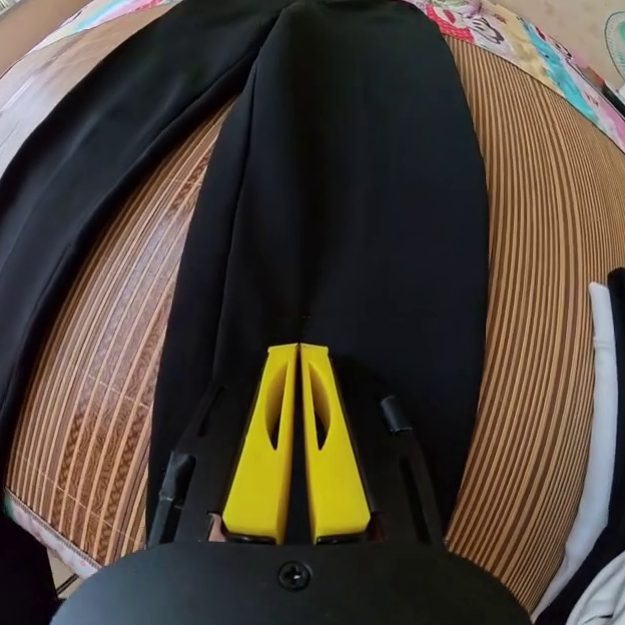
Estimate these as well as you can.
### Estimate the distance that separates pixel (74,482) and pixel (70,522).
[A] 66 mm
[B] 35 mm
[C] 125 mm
[B] 35 mm

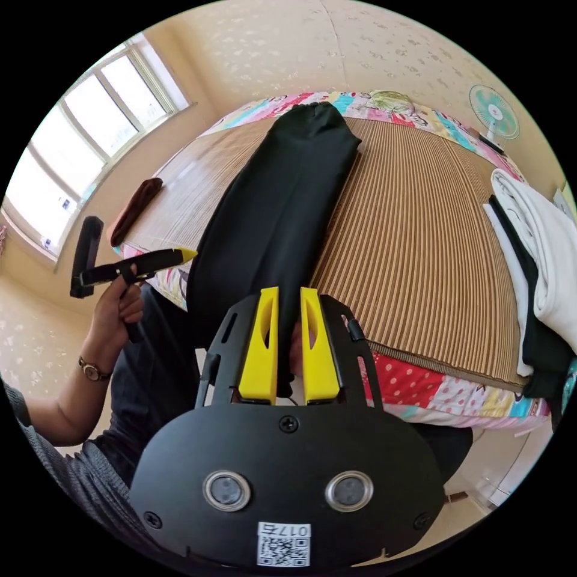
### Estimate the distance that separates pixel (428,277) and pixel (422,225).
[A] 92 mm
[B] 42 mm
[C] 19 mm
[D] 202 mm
[A] 92 mm

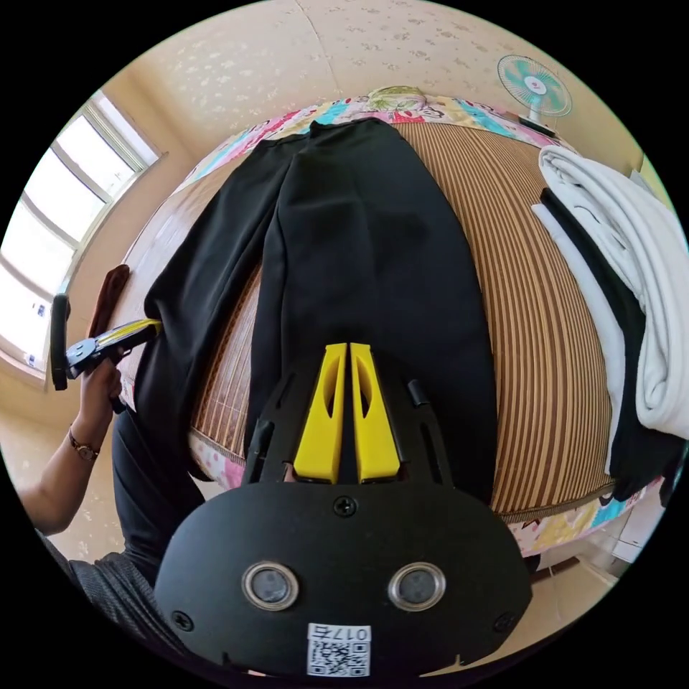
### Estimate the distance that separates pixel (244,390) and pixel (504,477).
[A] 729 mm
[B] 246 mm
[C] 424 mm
[B] 246 mm

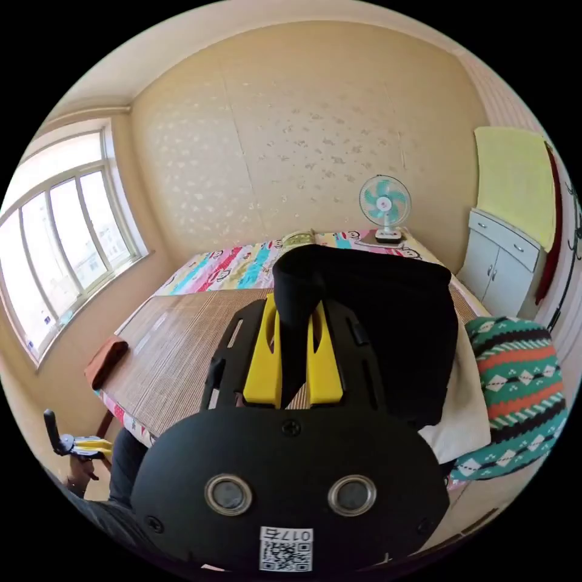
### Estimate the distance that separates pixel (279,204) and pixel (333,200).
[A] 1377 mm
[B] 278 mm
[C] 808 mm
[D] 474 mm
[D] 474 mm

